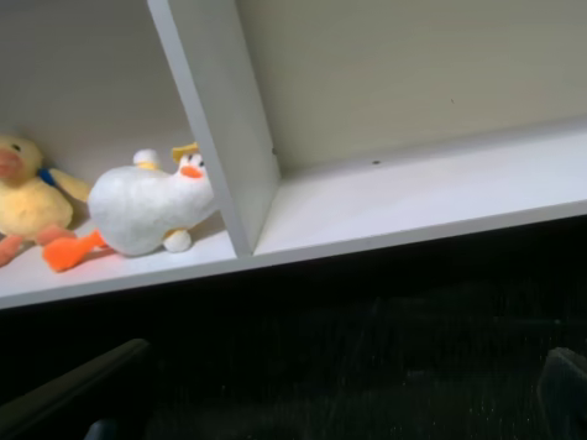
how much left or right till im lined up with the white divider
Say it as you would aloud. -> Ten centimetres to the left.
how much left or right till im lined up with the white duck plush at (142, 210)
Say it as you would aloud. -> Seventeen centimetres to the left.
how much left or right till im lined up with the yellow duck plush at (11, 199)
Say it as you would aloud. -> Thirty-three centimetres to the left.
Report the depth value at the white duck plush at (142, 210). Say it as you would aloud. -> Thirty-two centimetres.
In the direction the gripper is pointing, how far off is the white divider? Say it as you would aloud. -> Twenty-three centimetres.
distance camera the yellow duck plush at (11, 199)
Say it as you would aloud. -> Thirty-nine centimetres.
